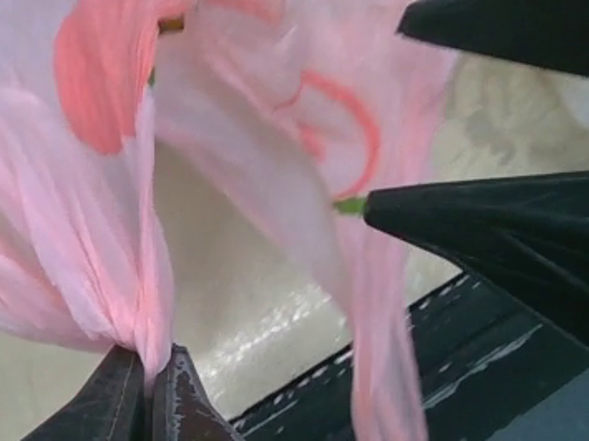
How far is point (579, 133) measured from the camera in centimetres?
58.1

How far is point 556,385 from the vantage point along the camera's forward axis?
1.835ft

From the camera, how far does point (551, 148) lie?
0.571 meters

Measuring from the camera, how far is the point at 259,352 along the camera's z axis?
48.1cm

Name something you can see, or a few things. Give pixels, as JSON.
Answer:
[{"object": "bag", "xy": [141, 52]}]

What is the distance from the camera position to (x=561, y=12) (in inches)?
9.25

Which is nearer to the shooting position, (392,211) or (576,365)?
(392,211)

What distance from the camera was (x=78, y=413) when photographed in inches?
3.80

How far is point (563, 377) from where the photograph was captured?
561 mm

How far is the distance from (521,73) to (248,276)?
26.1 centimetres

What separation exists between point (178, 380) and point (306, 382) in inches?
15.13

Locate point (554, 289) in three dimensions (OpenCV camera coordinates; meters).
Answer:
(0.072, 0.019, 0.211)

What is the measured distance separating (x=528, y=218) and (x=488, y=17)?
0.272 feet

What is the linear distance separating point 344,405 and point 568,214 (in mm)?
345

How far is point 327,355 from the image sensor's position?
1.639ft

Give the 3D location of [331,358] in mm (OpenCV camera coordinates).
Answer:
(23, 96, 500)
